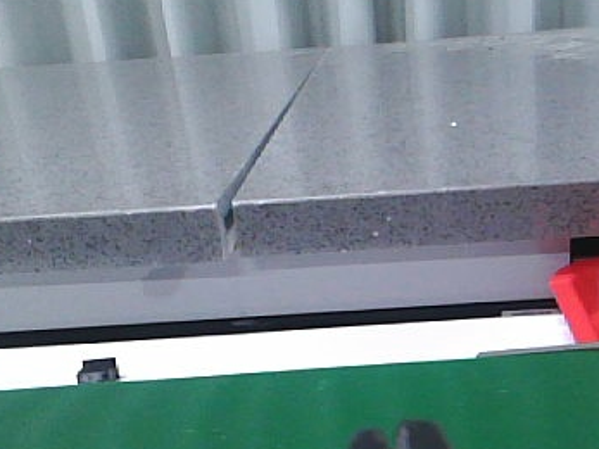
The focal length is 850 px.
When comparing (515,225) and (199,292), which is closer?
(515,225)

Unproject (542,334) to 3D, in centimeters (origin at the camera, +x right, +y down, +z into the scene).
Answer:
(15.5, 7.0, 52.9)

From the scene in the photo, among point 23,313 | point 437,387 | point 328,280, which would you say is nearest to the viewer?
point 437,387

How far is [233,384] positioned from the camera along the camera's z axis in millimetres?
385

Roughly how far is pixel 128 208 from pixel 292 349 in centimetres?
13.8

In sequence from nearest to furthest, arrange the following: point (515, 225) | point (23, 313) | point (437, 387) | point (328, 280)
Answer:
point (437, 387), point (515, 225), point (328, 280), point (23, 313)

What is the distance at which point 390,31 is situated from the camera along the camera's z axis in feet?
3.83

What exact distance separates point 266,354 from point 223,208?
9.8 cm

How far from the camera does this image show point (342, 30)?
1142mm

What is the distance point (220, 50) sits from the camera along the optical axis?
3.953 ft

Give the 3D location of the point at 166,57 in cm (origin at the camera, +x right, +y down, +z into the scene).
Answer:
(-17.2, -21.7, 115.2)

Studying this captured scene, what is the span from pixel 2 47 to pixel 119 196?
27.71 inches

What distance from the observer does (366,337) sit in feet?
1.82

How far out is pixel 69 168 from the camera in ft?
2.18

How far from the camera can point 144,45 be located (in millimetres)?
1211

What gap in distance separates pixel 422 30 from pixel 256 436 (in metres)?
0.87

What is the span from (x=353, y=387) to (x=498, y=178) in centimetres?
21.8

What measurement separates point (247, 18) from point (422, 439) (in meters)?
1.09

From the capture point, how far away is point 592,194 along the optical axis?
1.680 ft

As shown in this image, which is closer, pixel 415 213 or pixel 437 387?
pixel 437 387

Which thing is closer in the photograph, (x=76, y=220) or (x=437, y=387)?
(x=437, y=387)

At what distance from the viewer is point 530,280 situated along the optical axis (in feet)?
1.81

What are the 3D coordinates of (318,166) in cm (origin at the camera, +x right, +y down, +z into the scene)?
(1.4, -4.1, 60.0)
